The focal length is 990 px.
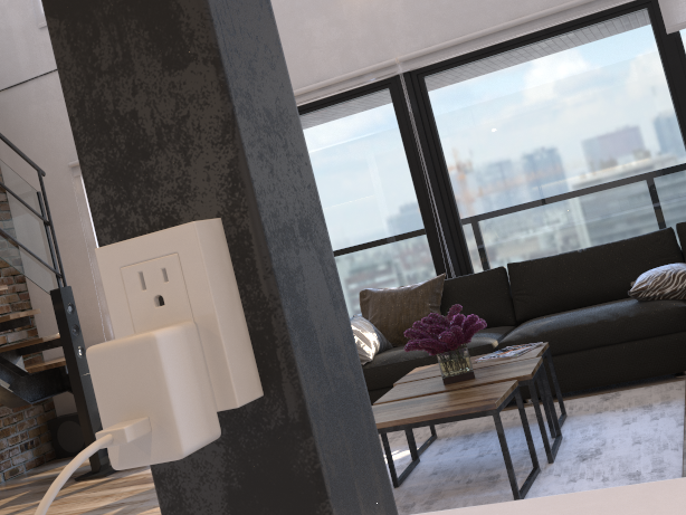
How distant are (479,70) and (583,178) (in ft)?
3.13

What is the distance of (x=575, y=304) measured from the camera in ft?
18.8

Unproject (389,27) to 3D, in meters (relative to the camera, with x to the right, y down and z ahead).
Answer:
(0.31, -1.52, 6.51)

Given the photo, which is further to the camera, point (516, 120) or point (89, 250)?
point (89, 250)

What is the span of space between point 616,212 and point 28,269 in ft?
12.1

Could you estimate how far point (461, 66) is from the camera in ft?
21.2

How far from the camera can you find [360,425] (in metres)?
0.58

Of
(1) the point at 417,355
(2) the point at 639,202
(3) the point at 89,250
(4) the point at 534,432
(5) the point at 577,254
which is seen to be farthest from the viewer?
(3) the point at 89,250

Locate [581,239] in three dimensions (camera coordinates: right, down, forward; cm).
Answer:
(149, -12, 631)

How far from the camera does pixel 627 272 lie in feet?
18.5

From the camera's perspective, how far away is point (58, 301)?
245 inches

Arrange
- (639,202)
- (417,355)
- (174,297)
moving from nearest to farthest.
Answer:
1. (174,297)
2. (417,355)
3. (639,202)

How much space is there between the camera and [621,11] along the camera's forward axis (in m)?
6.09

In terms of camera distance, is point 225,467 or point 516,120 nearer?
point 225,467

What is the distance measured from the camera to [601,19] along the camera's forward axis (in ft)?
20.1

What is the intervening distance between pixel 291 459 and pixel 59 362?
6313 millimetres

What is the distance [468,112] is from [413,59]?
496 millimetres

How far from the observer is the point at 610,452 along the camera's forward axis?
384cm

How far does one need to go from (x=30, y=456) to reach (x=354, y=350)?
716cm

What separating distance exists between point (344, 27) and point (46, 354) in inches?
134

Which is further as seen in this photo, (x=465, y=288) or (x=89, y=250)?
(x=89, y=250)

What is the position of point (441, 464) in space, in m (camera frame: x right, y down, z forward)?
(0.42, 0.88, 4.31)

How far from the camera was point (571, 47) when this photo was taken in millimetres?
6227
